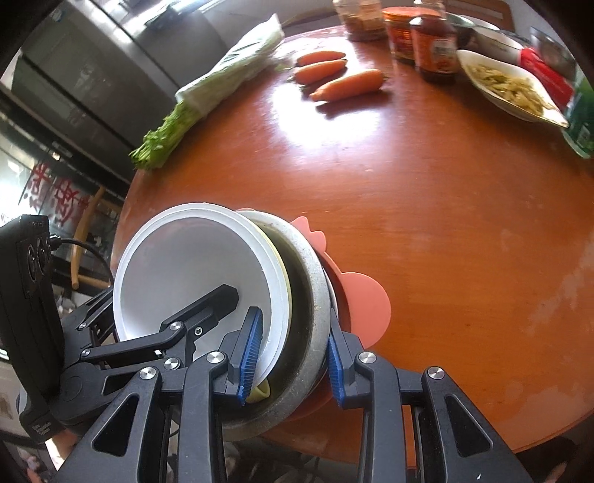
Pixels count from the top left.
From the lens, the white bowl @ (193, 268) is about 14.5 cm away.
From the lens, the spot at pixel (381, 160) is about 19.7 cm away.
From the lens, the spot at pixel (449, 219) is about 15.5 cm away.
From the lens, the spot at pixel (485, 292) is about 12.6 cm away.
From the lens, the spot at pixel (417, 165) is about 18.0 cm away.
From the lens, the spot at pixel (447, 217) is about 15.6 cm away.
